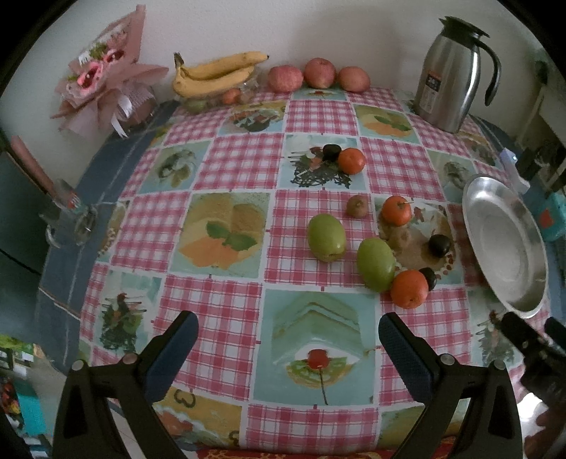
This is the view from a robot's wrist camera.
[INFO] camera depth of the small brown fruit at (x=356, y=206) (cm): 23.0
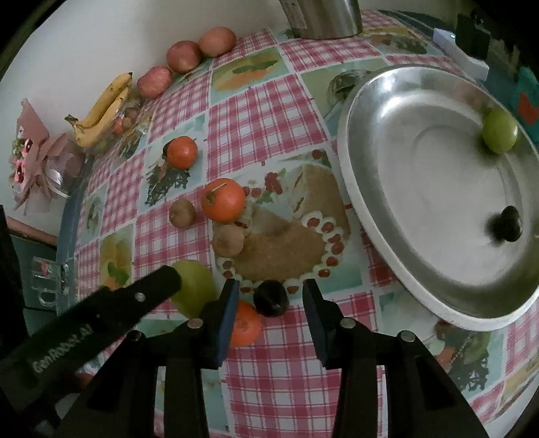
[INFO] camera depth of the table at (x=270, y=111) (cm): 19.3
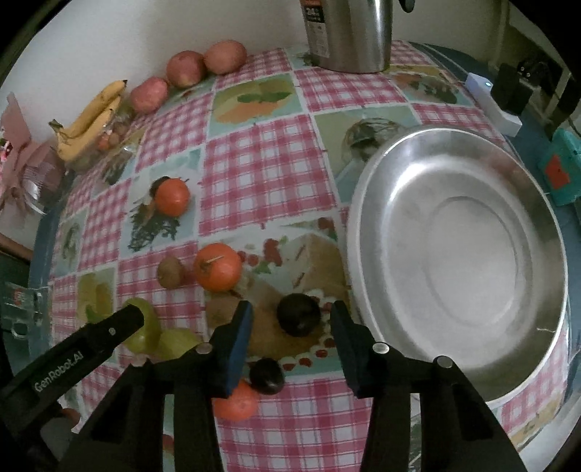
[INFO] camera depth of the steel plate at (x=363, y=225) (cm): 13.4
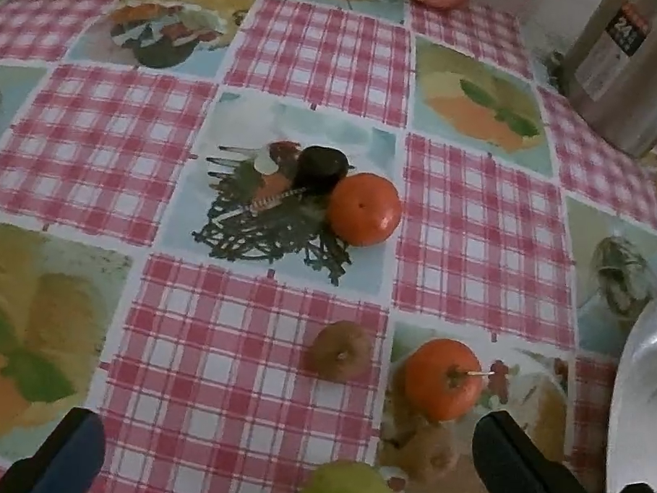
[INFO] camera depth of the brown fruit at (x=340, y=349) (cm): 18.3
